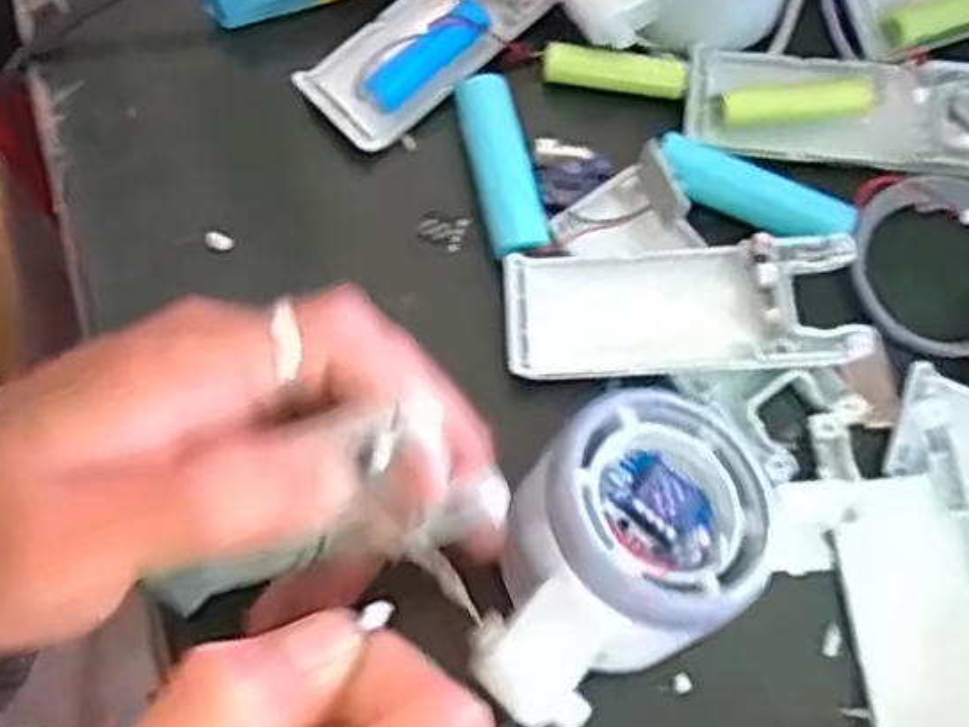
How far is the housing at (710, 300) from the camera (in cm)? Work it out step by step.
Edge pixels: (506, 359), (873, 332)
True size ≈ 11.2 cm
Size in the image = √((873 − 506)² + (359 − 332)²) = 368 px
Focal length ≈ 1040 px
Depth = focal length × true size / size in the image = 1040 × 11.2 / 368 = 31.7 cm
